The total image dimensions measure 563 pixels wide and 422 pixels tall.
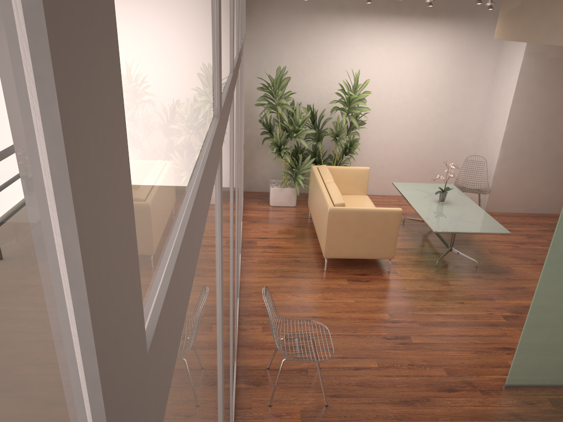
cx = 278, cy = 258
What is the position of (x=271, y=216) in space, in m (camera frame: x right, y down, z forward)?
(-0.10, -0.64, 7.36)

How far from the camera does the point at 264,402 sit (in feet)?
12.5

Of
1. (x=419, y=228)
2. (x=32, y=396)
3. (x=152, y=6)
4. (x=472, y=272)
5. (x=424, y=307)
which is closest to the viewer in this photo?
(x=32, y=396)

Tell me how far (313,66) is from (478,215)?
3401 millimetres

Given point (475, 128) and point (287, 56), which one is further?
point (475, 128)

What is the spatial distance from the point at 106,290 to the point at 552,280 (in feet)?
13.2

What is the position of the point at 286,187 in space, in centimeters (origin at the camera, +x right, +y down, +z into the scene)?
(13, -113, 775)

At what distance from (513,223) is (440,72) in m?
2.63

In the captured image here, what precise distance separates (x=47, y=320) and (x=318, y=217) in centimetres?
609

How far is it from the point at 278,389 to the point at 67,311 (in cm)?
388

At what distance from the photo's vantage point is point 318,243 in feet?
21.5

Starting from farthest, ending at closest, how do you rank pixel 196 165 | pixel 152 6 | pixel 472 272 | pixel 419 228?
pixel 419 228, pixel 472 272, pixel 196 165, pixel 152 6

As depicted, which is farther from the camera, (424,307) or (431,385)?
(424,307)

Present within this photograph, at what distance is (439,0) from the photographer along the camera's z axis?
7.16 meters

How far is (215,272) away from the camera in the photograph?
47.9 inches

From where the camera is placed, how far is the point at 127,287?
0.29 meters

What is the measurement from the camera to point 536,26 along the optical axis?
3.71m

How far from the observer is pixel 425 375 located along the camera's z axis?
4.19 m

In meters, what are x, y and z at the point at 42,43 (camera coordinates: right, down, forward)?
(-0.08, -0.08, 0.17)

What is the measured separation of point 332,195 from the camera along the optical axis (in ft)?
19.1

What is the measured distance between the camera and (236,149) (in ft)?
10.5

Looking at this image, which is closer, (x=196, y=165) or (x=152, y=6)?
(x=152, y=6)

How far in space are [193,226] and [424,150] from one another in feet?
26.8
